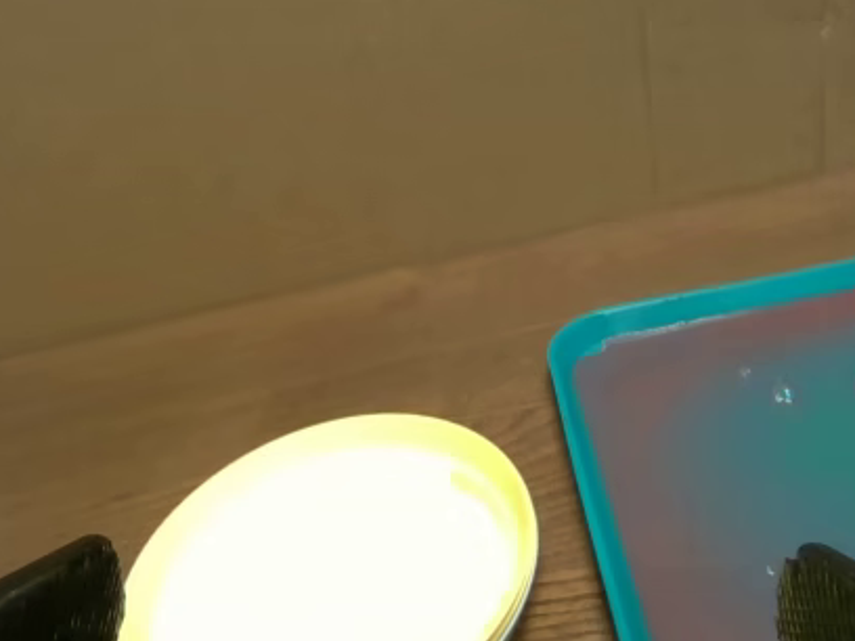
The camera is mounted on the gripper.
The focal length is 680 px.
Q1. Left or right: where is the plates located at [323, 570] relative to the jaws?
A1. left

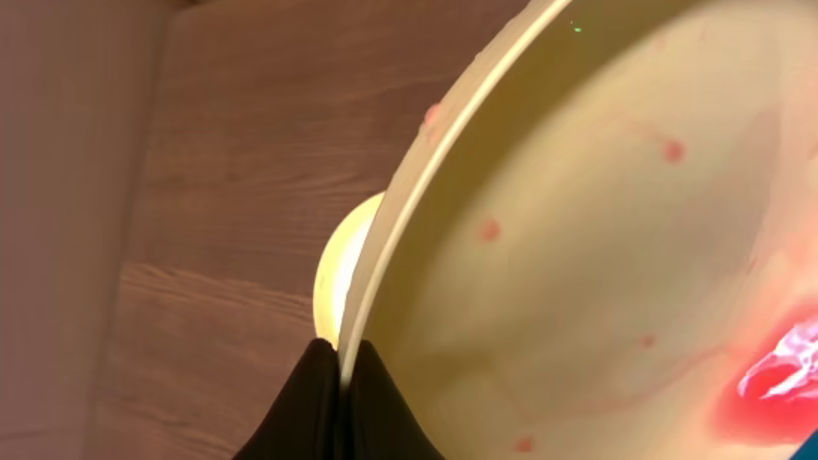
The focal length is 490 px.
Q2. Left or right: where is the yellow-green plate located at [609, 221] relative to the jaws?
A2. right

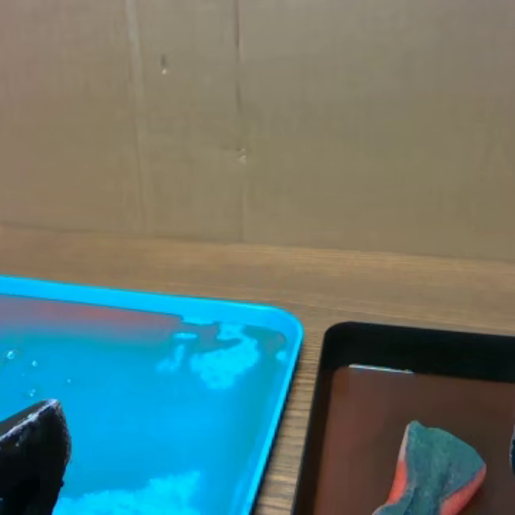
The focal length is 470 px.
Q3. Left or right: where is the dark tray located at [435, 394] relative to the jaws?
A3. right

